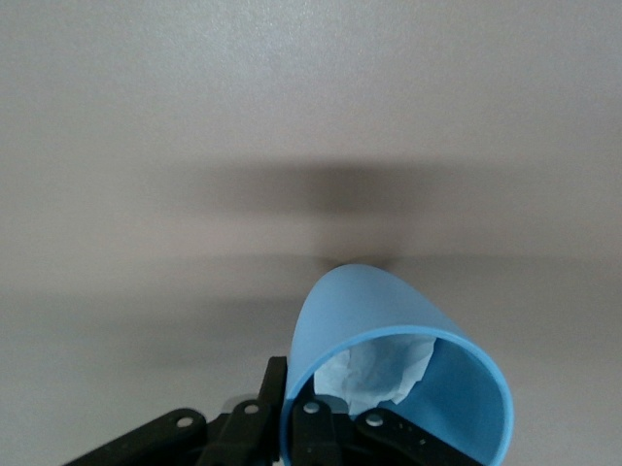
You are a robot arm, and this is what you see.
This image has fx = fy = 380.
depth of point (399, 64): 19.6 cm
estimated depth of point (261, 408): 11.8 cm
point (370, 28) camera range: 19.0 cm
